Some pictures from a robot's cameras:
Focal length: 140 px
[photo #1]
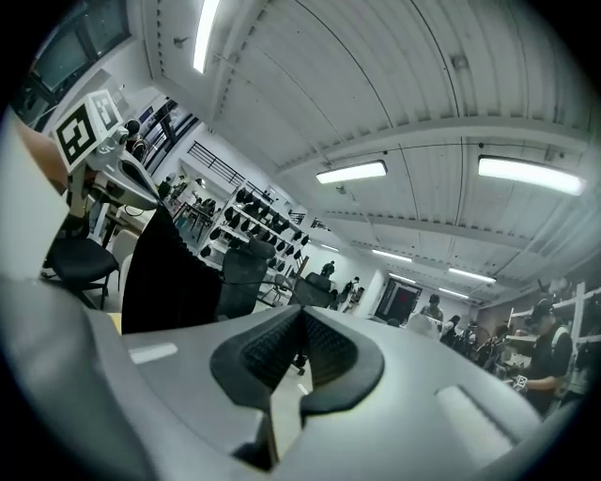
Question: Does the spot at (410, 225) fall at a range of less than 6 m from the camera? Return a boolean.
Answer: true

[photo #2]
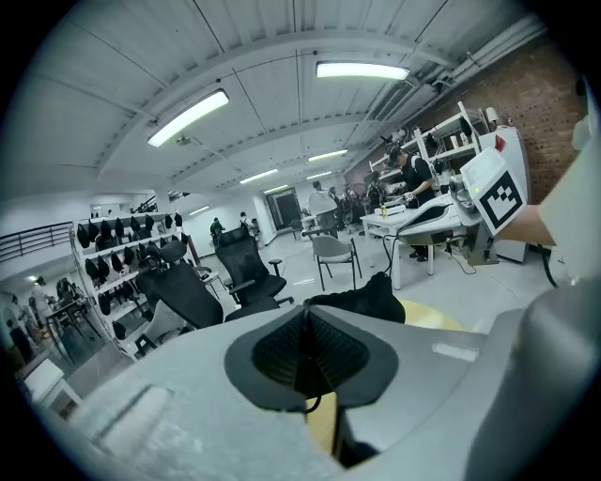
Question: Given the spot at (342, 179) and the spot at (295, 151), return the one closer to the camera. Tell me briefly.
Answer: Looks like the spot at (295, 151).

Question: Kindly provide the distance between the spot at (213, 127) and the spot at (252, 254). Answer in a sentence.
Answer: That's roughly 2.21 m.

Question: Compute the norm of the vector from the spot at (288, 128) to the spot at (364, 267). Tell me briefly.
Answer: About 3.01 m, straight-line.

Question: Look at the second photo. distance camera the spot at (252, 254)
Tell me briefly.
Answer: Estimated at 1.75 m.

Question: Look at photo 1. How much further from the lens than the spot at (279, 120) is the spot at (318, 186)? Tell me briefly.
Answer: Just about 1.32 m.

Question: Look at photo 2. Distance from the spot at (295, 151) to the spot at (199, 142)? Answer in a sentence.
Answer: The distance is about 2.74 m.

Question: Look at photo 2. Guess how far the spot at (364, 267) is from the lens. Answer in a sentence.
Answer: I'd say 2.11 m.

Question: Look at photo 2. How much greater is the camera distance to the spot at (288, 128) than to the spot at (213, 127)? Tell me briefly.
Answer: Estimated 0.72 m.

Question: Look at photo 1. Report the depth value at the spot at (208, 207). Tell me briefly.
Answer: 3.08 m, roughly.

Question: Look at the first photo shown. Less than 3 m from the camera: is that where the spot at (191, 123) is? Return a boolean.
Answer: false

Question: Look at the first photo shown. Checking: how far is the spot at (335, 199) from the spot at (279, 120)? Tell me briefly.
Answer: About 2.14 m.

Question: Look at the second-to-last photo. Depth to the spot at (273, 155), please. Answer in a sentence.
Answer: I'd estimate 2.96 m.

